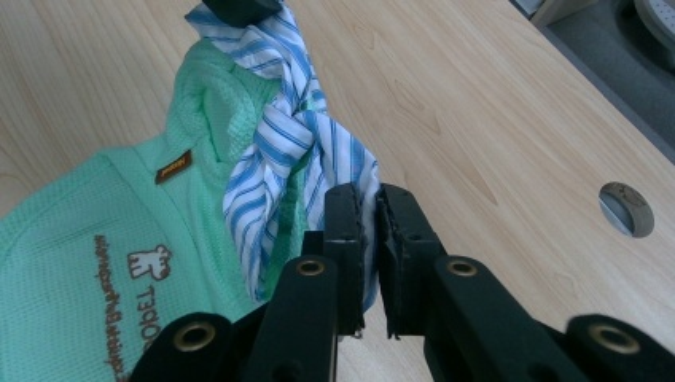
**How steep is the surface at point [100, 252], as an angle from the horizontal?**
About 2°

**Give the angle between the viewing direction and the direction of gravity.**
About 26°

